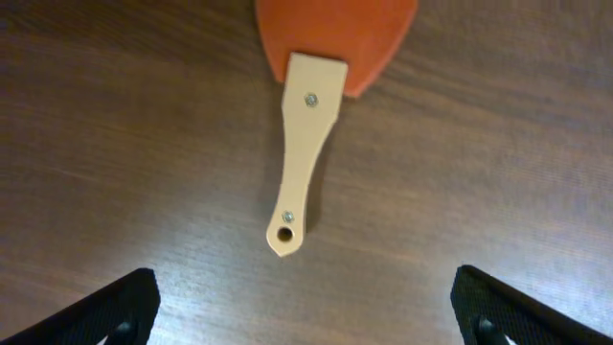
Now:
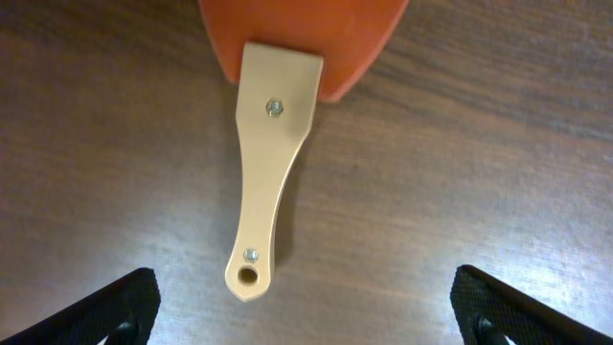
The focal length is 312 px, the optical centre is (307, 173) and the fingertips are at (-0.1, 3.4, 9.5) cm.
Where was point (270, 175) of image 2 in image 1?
[305, 152]
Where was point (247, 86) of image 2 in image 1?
[291, 84]
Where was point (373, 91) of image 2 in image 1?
[384, 90]
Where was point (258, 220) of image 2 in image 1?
[294, 189]
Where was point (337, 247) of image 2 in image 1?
[356, 216]
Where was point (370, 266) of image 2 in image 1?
[382, 233]
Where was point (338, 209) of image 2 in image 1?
[357, 183]
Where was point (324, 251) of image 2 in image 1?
[345, 219]
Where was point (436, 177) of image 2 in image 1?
[435, 158]
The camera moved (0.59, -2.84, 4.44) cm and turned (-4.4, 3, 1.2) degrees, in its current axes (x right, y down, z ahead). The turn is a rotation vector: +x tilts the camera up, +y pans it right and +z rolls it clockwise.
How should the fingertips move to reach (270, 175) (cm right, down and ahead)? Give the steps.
Match in image 1: (305, 152)
Lens distortion: small
Without the rotation = (305, 152) rotated by (4.4, -3, -1.2) degrees = (288, 128)
Parallax in y = 128 - 175 = -47 px
Pixels from centre = 128 - 173 = -45 px
Depth = (focal length * move down - pixels from centre * move ahead) / parallax = (312 * (-2.84) - (-45) * 4.44) / (-47) = (-886.08 - (-199.8)) / (-47) = -686.28 / (-47) = 14.6 cm
Right of the camera = (x - centre x) * depth / focal length = (270 - 307) * 14.6 / 312 = -1.7 cm
Down from the camera = (y - centre y) * depth / focal length = (175 - 173) * 14.6 / 312 = 0.1 cm
From the fingertips = (right, down, depth) - fingertips = (-1.7, 0.1, 14.6) - (-0.1, 3.4, 9.5) = (-1.6, -3.3, 5.1) cm
Between the fingers? no
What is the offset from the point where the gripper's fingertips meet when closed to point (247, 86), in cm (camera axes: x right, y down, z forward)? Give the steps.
Match in image 1: (291, 84)
Lens distortion: small
Without the rotation = (291, 84) rotated by (4.4, -3, -1.2) degrees = (272, 58)
Parallax in y = 58 - 86 = -28 px
Pixels from centre = 58 - 173 = -115 px
Depth = (focal length * move down - pixels from centre * move ahead) / parallax = (312 * (-2.84) - (-115) * 4.44) / (-28) = (-886.08 - (-510.6)) / (-28) = -375.48 / (-28) = 13.4 cm
Right of the camera = (x - centre x) * depth / focal length = (247 - 307) * 13.4 / 312 = -2.6 cm
Down from the camera = (y - centre y) * depth / focal length = (86 - 173) * 13.4 / 312 = -3.7 cm
From the fingertips = (right, down, depth) - fingertips = (-2.6, -3.7, 13.4) - (-0.1, 3.4, 9.5) = (-2.5, -7.1, 3.9) cm
Between the fingers? no
